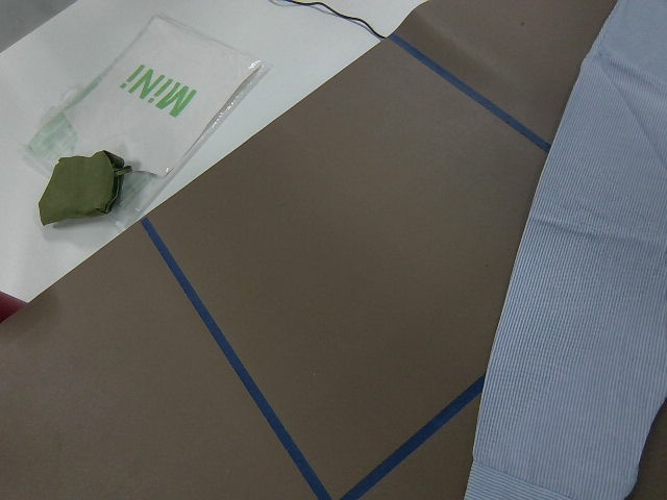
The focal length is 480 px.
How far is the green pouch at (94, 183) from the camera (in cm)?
75.3
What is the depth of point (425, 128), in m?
0.57
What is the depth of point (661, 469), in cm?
38.9
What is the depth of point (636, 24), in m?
0.57
